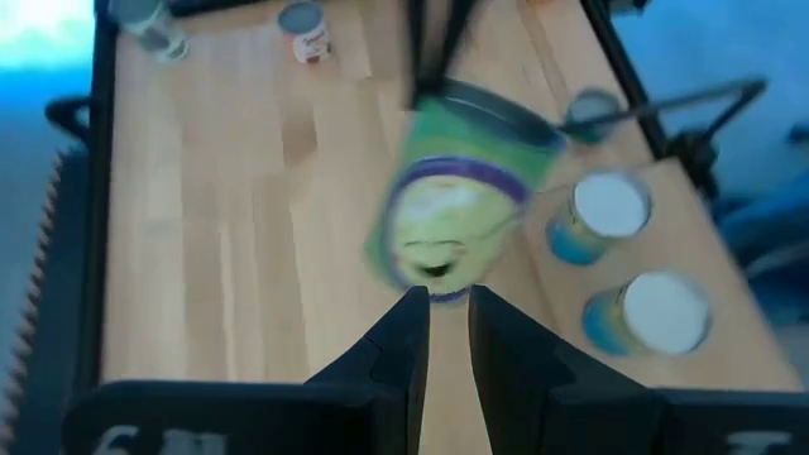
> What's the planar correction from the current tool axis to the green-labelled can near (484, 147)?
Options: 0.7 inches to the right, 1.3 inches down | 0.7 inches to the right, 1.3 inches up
0.7 inches to the right, 1.3 inches up
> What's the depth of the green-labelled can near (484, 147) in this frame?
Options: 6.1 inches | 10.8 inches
6.1 inches
